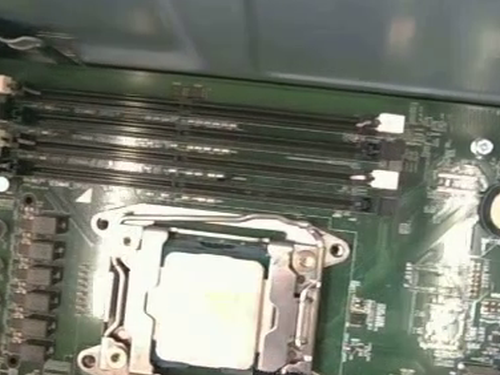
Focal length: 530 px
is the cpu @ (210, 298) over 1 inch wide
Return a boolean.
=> true
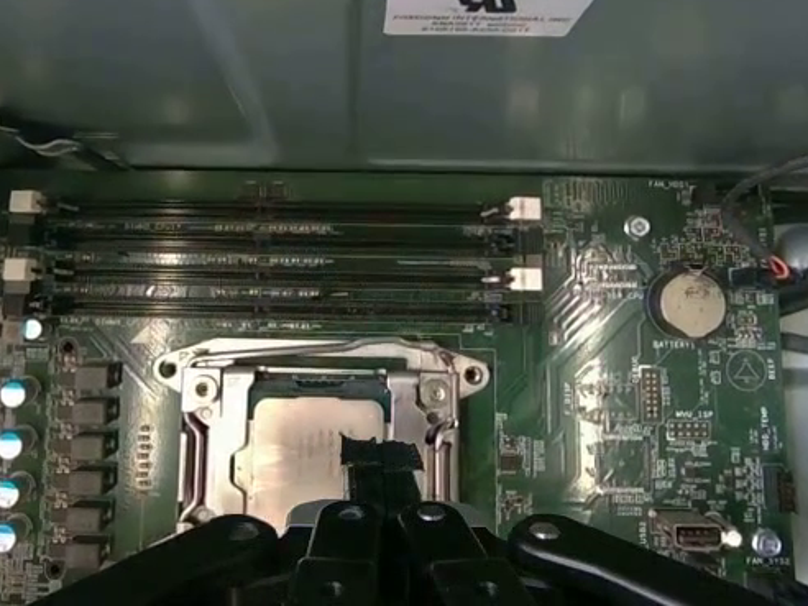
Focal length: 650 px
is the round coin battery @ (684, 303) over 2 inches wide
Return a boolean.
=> false
